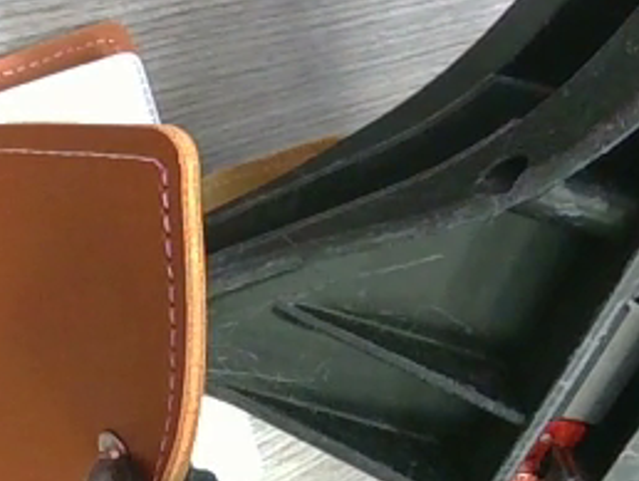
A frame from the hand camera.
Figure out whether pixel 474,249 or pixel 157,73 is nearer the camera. pixel 474,249
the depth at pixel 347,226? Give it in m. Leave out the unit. 0.173
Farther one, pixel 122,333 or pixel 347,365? pixel 347,365
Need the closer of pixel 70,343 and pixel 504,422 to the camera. pixel 70,343
